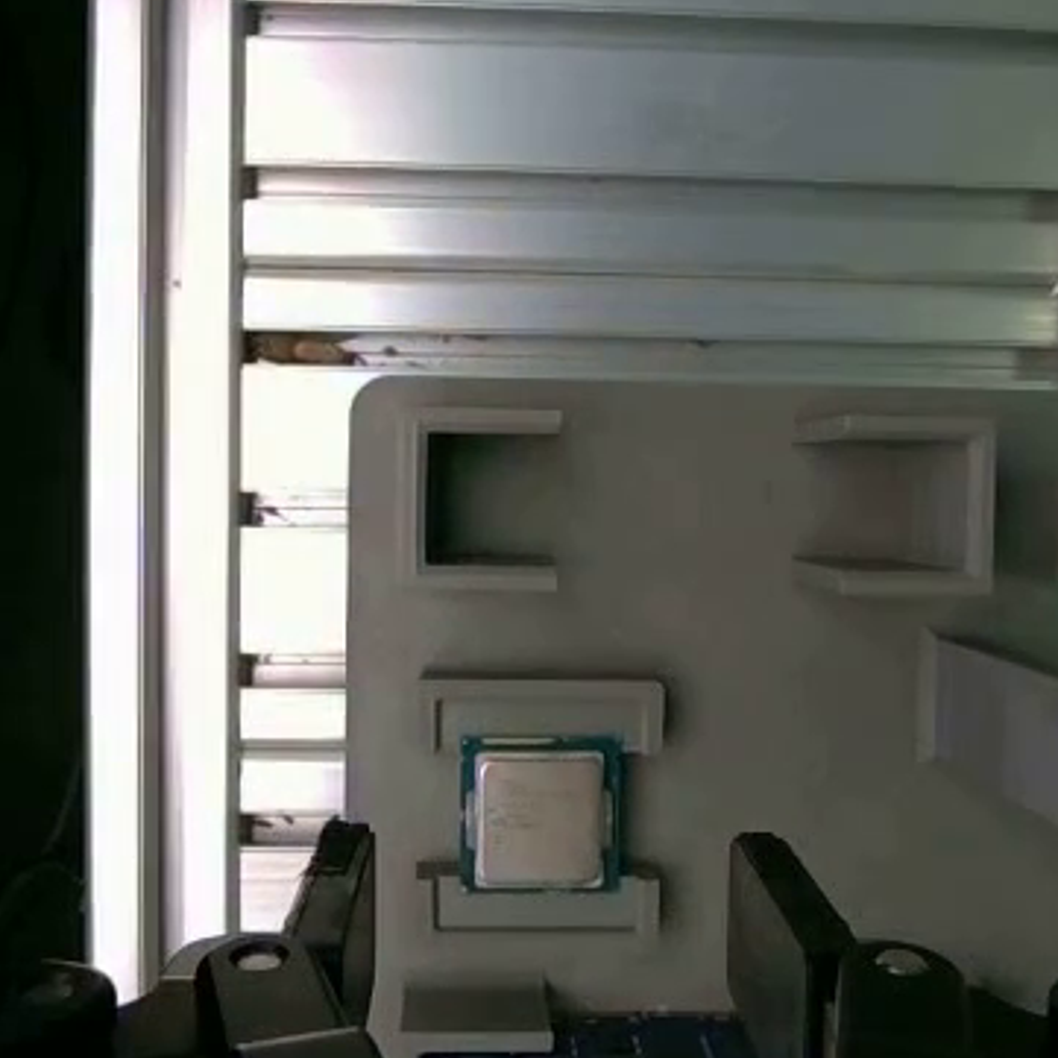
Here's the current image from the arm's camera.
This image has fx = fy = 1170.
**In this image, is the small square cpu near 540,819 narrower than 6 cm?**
Yes.

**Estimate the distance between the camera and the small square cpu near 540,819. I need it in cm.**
27.1 cm.

